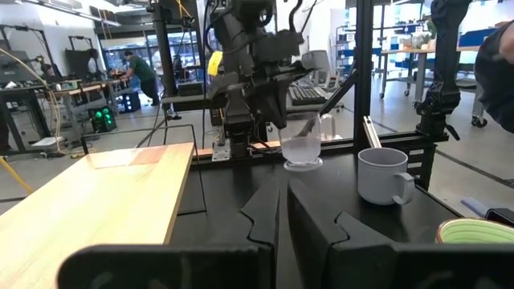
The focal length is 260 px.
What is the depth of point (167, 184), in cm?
33.8
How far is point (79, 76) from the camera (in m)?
4.54
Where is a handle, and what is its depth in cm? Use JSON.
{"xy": [402, 200], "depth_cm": 45.3}
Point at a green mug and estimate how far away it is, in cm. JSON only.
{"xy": [467, 229], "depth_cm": 27.7}
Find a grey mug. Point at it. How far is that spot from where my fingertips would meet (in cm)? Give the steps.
Where the fingertips would meet: at (283, 192), depth ≈ 11.0 cm
Grey mug: at (386, 188), depth ≈ 46.7 cm
Forward = object depth - fingertip depth = 46.7 - 11.0 = 35.7 cm
Right of the fingertips ≈ 22.1 cm
Down from the fingertips ≈ 5.5 cm
Distance = sqrt(forward^2 + right^2 + down^2) = sqrt(35.7^2 + 22.1^2 + 5.5^2) = 42.3 cm
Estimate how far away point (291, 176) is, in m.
0.65
